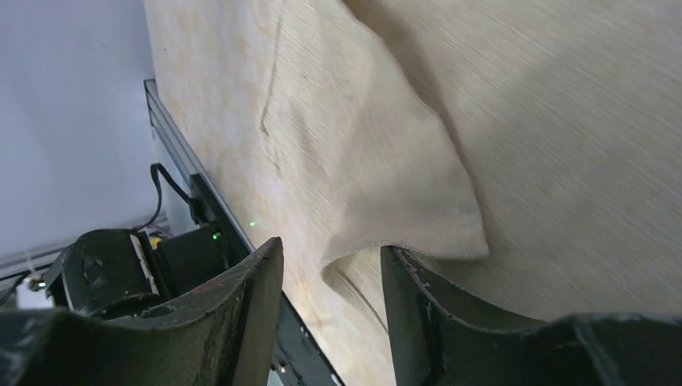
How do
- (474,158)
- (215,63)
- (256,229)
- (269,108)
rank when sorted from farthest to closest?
(256,229)
(215,63)
(269,108)
(474,158)

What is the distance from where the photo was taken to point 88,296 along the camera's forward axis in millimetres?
268

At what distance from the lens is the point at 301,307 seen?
272 millimetres

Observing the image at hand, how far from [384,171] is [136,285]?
0.24m

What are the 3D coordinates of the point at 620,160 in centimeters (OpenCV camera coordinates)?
(6.6, -0.8, 8.1)

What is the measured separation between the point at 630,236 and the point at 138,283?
0.32m

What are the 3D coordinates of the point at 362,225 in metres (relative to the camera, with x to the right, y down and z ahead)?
(0.010, 0.015, 0.169)

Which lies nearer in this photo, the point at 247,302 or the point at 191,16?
the point at 247,302

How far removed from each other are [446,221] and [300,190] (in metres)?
0.11

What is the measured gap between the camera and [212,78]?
28.5cm

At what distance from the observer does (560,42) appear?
3.34 inches

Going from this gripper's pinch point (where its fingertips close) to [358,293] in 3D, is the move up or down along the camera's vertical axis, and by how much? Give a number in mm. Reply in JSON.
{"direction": "down", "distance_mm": 35}

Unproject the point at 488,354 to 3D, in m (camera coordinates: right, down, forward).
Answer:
(0.020, 0.022, 0.048)

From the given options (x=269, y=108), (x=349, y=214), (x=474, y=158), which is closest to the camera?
(x=474, y=158)

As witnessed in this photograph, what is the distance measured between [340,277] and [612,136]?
15.1cm

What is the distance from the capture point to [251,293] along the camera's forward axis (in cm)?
8.9

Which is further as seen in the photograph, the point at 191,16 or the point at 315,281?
the point at 191,16

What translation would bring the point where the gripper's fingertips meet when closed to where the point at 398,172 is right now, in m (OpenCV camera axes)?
(0.027, -0.030, -0.009)

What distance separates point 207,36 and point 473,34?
23.4cm

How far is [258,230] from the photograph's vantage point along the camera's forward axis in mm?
301

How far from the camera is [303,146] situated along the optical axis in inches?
7.83

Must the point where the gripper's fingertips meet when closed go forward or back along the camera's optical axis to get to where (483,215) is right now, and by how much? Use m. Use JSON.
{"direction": "back", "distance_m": 0.034}

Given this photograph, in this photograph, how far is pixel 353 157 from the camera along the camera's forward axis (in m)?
0.16

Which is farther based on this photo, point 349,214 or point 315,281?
point 315,281

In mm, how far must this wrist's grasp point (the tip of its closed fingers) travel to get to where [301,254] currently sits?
99

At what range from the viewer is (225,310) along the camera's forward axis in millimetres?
73

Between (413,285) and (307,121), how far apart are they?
122 millimetres
